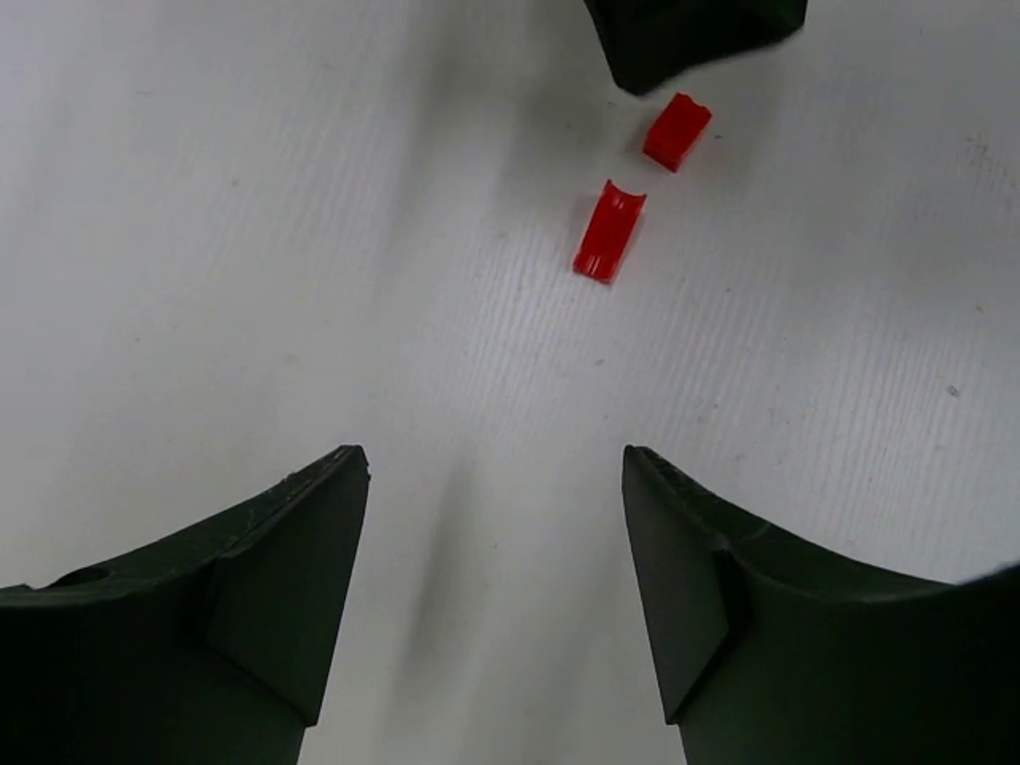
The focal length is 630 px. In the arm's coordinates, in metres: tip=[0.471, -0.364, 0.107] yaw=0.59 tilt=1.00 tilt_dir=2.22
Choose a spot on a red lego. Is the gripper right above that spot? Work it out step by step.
Red lego: pixel (686, 118)
Going straight down, the gripper lands at: (521, 459)
Offset right in the image ≈ 0.063 m
Offset up in the image ≈ 0.124 m
Image right, in the arm's axes = (cos(yaw), sin(yaw)) = (cos(0.59), sin(0.59)) = (0.831, 0.556)
Image up, in the arm's axes = (-sin(yaw), cos(yaw)) = (-0.556, 0.831)
Move = offset right × image right + offset up × image up = 0.063 × (0.831, 0.556) + 0.124 × (-0.556, 0.831) = (-0.017, 0.138) m
Target = tip + move = (0.471, -0.364) + (-0.017, 0.138) = (0.454, -0.226) m
Length of the move = √((-0.017)² + 0.138²) = 0.139 m
Lined up (within 0.02 m)? 0.139 ≥ 0.02, so no
